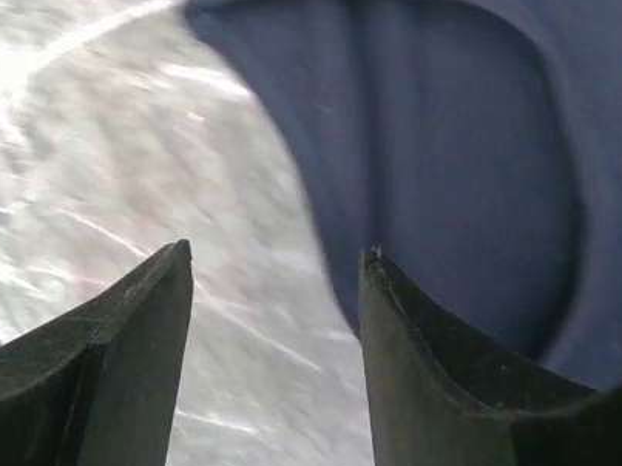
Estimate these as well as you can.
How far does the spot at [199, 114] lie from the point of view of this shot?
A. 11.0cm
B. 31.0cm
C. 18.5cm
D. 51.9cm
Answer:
C
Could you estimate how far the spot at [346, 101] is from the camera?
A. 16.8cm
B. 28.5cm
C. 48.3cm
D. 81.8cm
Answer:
A
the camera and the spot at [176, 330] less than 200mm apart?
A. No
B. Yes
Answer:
B
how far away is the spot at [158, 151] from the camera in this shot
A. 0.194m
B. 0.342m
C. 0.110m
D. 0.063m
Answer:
A
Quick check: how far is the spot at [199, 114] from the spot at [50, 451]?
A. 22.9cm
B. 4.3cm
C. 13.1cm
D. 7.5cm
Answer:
C
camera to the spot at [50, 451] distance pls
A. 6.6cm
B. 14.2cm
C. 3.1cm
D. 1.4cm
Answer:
A
